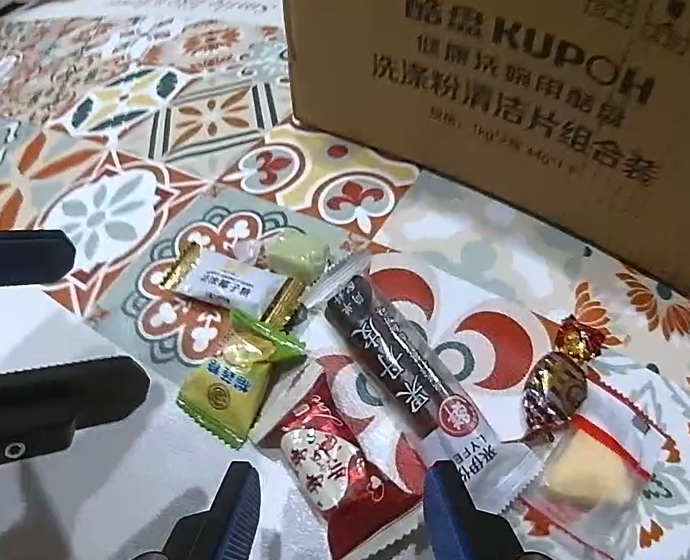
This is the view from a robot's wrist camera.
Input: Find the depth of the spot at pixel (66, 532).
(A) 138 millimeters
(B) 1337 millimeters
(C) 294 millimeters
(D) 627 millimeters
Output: (A)
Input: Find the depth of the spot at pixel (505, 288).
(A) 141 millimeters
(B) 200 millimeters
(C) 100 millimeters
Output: (B)
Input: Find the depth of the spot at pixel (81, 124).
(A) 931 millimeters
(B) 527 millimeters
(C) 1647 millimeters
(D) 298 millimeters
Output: (D)
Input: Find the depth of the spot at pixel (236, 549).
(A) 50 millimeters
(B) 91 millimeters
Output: (B)
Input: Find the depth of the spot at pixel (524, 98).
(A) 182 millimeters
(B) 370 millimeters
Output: (A)
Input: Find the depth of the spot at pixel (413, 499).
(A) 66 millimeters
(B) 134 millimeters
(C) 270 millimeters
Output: (B)
